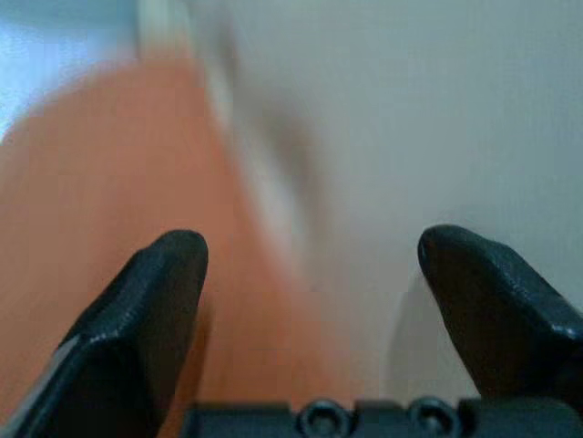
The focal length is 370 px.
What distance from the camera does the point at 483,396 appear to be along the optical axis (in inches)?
3.00

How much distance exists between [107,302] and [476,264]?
7.3 cm

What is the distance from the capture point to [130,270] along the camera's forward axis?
0.073m

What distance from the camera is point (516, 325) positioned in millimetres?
66

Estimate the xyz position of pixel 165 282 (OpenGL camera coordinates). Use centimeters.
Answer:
(-2.5, -1.3, -7.2)

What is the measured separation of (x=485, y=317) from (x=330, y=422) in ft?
0.124

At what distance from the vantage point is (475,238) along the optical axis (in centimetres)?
8.6

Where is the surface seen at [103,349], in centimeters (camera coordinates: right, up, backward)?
(-3.0, -2.1, -5.8)

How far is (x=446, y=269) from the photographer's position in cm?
9.1

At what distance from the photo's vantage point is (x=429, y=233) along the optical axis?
102mm

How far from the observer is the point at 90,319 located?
61 mm

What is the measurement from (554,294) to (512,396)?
21 mm

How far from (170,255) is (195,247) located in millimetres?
14

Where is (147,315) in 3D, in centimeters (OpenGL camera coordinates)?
(-2.5, -1.8, -6.4)

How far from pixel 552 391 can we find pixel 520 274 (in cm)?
2.0

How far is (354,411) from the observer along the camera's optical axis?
6.2 centimetres

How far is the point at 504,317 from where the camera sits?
0.069 metres
